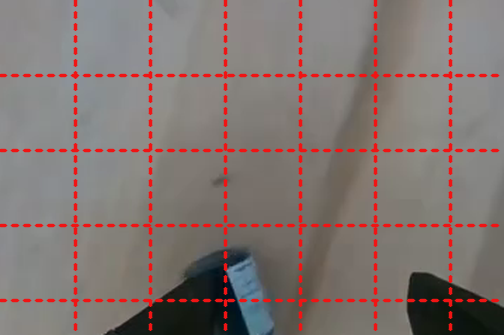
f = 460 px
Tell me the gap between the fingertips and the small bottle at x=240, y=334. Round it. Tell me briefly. approx 0.02 metres
